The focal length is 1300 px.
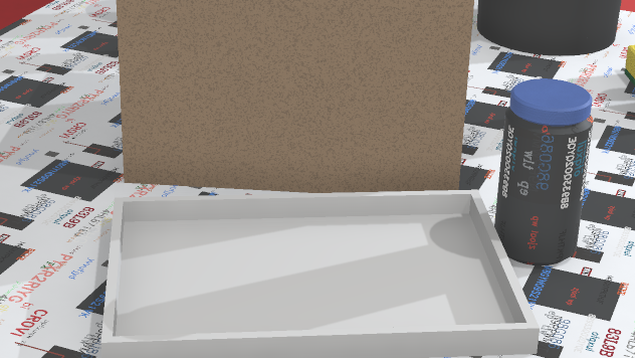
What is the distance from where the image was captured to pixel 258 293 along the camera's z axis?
1009 millimetres

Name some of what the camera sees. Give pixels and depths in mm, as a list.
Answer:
- tray [308, 280]: 1028 mm
- jar [543, 170]: 1017 mm
- pot [550, 0]: 1453 mm

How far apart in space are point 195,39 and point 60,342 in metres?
0.297

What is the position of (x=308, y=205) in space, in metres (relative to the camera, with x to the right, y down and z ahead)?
(-0.007, 0.023, 1.114)

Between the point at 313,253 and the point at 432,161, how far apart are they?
15.2 centimetres

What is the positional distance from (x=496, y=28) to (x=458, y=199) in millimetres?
433

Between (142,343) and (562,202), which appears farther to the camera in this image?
(562,202)

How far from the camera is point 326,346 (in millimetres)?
929

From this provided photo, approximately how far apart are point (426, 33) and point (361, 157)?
129mm

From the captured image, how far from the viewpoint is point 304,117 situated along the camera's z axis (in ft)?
3.718

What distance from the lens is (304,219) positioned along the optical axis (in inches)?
43.92

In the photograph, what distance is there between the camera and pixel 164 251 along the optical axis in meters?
1.061

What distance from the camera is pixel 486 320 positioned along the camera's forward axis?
3.224 ft

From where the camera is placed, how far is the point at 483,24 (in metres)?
1.527

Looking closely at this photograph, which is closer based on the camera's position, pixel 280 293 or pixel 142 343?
pixel 142 343

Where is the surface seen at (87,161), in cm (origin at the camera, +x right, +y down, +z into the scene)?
(-21.3, -1.6, 121.1)

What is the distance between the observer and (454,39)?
109.2cm
